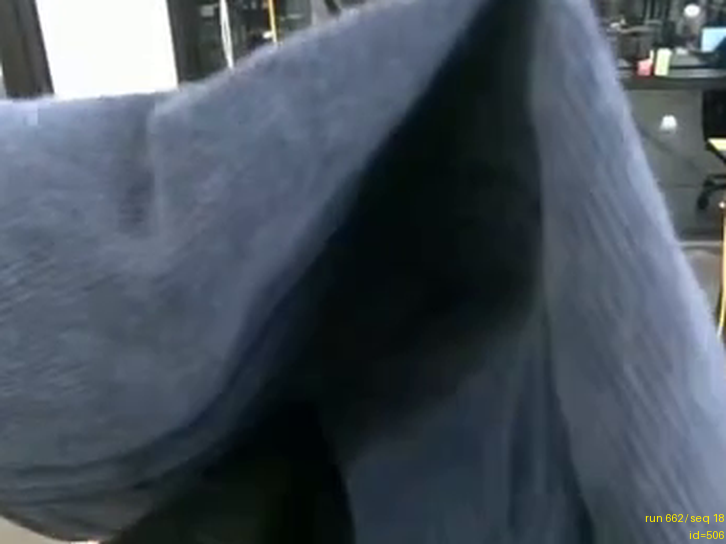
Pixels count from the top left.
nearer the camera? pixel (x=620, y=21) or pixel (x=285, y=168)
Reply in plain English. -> Pixel (x=285, y=168), it seems.
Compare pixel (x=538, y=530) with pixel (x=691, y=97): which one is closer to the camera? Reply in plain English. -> That's pixel (x=538, y=530).
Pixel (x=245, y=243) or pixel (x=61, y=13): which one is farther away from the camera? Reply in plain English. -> pixel (x=61, y=13)
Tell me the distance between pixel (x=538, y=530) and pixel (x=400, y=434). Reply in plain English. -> Approximately 22 millimetres.
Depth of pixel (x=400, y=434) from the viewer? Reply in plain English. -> I'd estimate 90 millimetres.
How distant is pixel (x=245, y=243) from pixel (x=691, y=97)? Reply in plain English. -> I get 4345 millimetres.
